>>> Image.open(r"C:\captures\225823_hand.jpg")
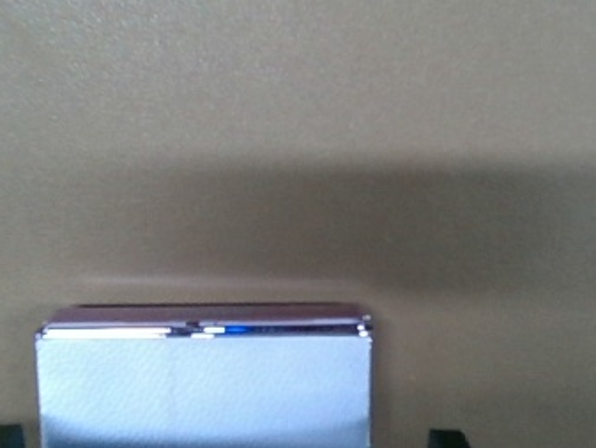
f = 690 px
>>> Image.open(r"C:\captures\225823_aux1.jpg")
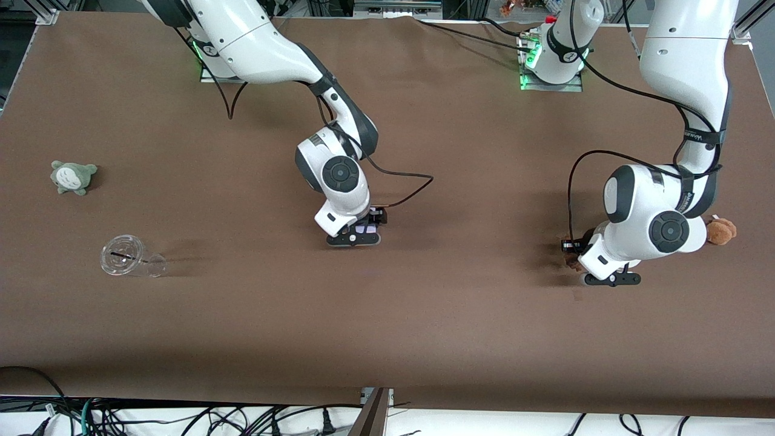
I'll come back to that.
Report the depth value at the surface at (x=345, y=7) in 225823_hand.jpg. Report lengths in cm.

15.3

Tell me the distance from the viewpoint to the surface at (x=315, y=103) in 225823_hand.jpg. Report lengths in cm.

15.7

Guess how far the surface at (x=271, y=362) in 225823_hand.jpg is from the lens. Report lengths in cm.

15.1

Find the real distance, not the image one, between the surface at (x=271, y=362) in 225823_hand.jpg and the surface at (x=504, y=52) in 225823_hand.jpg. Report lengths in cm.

8.7

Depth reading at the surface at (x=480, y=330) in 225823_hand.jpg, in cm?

16.8

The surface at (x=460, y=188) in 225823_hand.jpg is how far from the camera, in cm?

16.1

